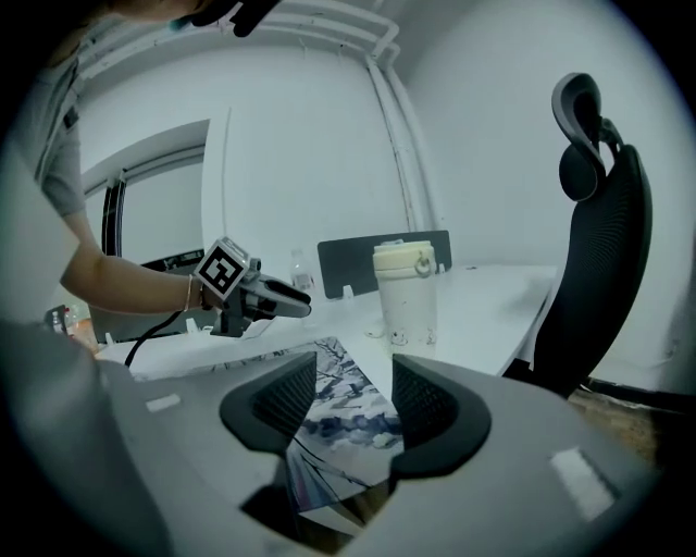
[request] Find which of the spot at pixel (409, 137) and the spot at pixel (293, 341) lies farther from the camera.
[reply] The spot at pixel (409, 137)
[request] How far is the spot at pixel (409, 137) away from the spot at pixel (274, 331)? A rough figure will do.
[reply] About 134 cm
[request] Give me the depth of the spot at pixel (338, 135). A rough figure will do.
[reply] About 76 cm
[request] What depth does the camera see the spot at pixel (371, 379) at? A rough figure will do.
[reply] About 21 cm
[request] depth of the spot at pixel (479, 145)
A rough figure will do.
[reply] About 64 cm
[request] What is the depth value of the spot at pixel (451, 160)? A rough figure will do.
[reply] About 81 cm
